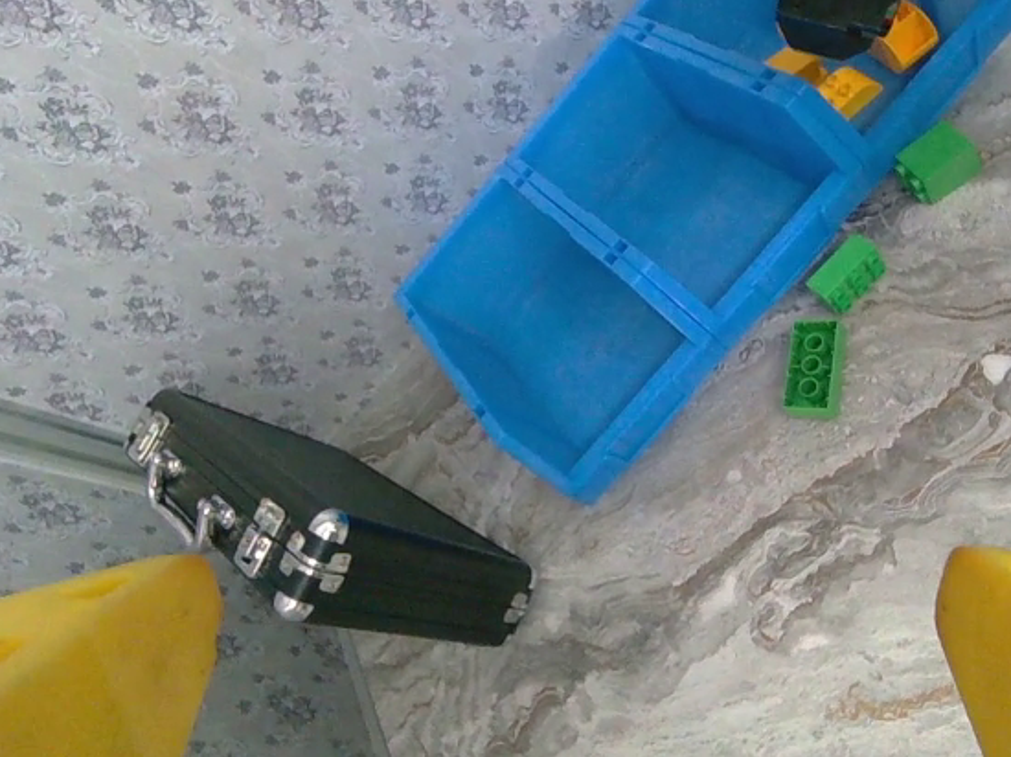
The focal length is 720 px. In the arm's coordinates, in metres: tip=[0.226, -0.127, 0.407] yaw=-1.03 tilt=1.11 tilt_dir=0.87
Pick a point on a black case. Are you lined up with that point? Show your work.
Black case: pixel (340, 544)
Going straight down, the gripper lands at: (1000, 725)
Gap right in the picture: about -0.284 m
Gap up in the picture: about 0.090 m
Picture right, in the arm's axes = (cos(yaw), sin(yaw)) = (cos(-1.03), sin(-1.03)) = (0.515, -0.857)
Picture up, in the arm's axes = (-sin(yaw), cos(yaw)) = (0.857, 0.515)
Move = gap right * picture right + gap up * picture up = -0.284 * (0.515, -0.857) + 0.090 * (0.857, 0.515) = (-0.069, 0.290) m
New position = tip + move = (0.226, -0.127) + (-0.069, 0.290) = (0.157, 0.163) m
Length of the move = sqrt((-0.069)^2 + 0.290^2) = 0.298 m
Lined up (within 0.02 m)? 0.298 >= 0.02, so no
